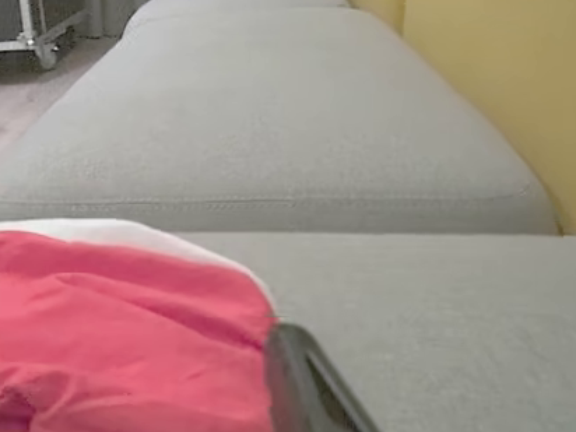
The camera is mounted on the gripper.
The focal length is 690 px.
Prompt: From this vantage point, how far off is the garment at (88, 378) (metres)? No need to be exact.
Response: 0.19

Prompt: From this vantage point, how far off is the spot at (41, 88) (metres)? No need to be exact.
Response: 2.55

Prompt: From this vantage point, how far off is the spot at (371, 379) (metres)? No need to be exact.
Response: 0.31

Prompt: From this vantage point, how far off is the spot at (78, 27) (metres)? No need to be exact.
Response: 3.55

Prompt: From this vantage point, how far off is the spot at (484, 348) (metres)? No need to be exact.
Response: 0.34

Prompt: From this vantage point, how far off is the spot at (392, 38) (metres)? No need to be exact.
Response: 1.26

